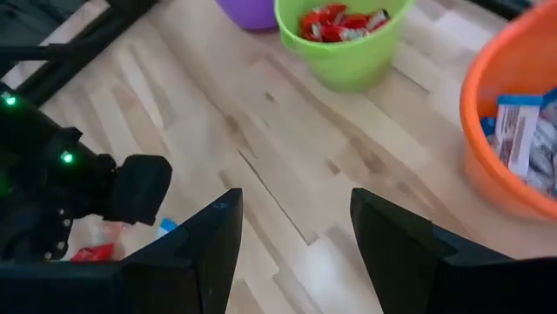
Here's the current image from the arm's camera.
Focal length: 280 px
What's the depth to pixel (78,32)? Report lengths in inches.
25.6 inches
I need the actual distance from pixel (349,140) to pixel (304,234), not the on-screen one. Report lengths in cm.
12.8 centimetres
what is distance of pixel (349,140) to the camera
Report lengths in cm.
35.8 centimetres
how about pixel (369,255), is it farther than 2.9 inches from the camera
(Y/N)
Y
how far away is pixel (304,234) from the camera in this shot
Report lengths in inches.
13.3 inches
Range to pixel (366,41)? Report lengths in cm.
26.5 centimetres
